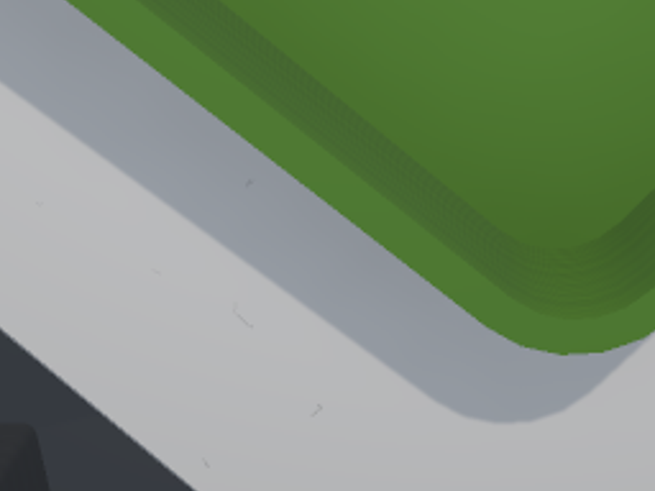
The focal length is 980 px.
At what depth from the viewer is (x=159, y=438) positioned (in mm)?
215

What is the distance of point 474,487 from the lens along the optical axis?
0.698 ft

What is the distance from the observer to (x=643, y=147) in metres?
0.175

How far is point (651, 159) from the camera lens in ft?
0.577

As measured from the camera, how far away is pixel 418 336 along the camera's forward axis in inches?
7.84
